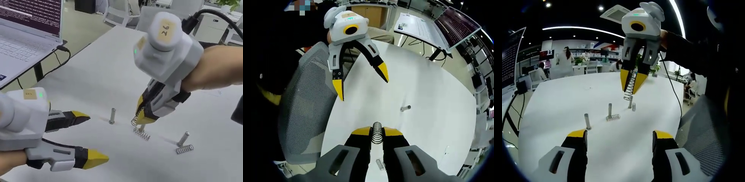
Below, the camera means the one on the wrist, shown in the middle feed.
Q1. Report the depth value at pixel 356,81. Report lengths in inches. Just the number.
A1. 11.6

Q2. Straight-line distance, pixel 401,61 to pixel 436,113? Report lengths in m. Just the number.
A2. 0.285

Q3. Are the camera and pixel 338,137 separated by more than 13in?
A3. No

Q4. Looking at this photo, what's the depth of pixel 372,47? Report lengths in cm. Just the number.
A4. 16.8

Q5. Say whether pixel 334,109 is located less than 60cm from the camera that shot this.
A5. Yes

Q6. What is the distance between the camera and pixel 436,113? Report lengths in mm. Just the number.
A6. 268

